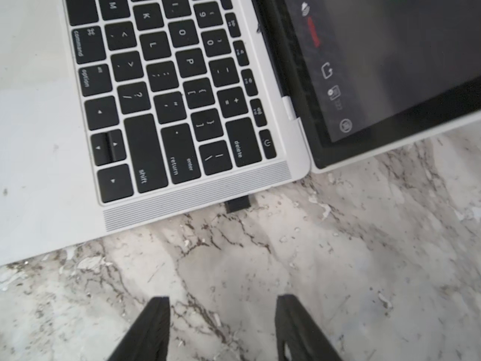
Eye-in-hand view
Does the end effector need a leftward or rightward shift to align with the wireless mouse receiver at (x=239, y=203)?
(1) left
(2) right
(2) right
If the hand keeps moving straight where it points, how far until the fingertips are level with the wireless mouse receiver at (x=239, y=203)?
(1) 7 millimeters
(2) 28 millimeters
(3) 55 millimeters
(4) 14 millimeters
(3) 55 millimeters
